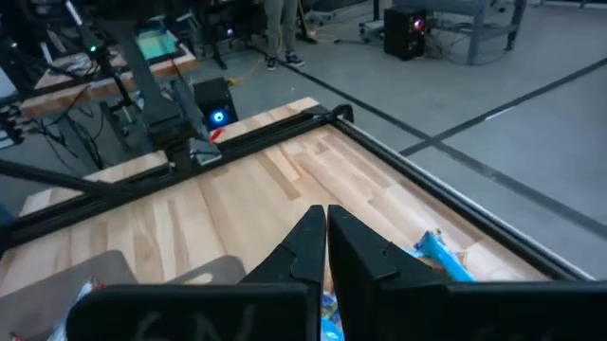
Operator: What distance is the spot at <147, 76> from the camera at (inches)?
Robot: Close to 24.0 inches.
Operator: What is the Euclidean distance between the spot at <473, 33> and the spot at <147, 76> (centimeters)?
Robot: Estimated: 333.0 centimeters.
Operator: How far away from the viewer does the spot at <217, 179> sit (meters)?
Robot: 0.670 meters or so.
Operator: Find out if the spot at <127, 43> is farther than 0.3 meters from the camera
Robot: yes
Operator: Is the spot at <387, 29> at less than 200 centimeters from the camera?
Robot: no
